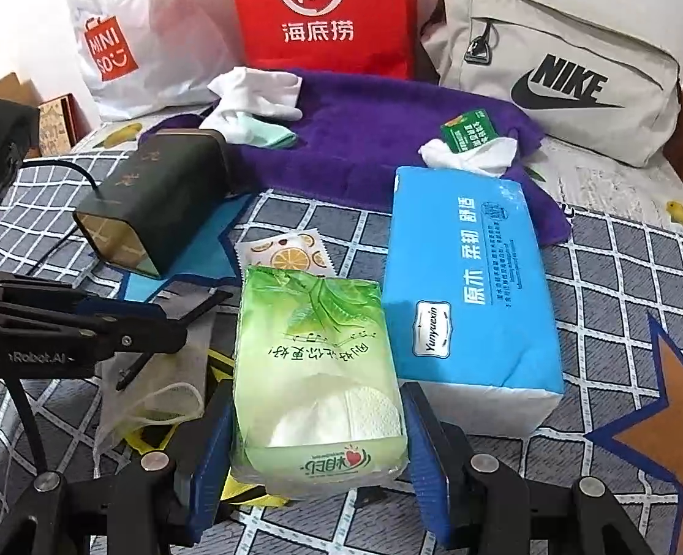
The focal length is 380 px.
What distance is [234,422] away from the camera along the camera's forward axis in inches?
3.92

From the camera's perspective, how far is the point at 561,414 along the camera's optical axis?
6.96 inches

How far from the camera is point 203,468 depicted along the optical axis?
0.235 ft

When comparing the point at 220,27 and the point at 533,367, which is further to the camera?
the point at 220,27

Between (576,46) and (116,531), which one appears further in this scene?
(576,46)

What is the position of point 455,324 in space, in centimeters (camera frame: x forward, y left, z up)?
(15.7, -4.9, -2.0)

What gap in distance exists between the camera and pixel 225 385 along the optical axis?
10.9cm

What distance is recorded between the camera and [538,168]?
0.34 metres

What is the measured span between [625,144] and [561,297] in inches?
11.42

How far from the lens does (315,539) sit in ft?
0.49

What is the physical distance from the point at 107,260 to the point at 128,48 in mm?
317

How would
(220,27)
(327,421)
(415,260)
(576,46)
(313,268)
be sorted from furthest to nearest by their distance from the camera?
(220,27) > (576,46) > (313,268) > (415,260) > (327,421)

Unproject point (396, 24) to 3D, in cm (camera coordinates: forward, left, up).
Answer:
(38.2, -7.1, 30.8)

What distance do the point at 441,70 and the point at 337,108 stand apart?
15.2 cm

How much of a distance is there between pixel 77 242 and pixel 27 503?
1.082 ft

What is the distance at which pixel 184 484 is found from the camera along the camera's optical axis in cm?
6.6

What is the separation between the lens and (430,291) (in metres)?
0.17

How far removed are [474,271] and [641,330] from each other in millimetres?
166

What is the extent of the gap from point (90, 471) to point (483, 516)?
0.22 metres

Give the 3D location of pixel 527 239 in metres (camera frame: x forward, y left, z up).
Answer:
(0.190, -0.103, 0.021)

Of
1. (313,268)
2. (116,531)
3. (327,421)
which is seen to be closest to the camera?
(116,531)

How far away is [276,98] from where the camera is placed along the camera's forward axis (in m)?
0.39

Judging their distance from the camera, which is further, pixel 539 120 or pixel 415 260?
pixel 539 120
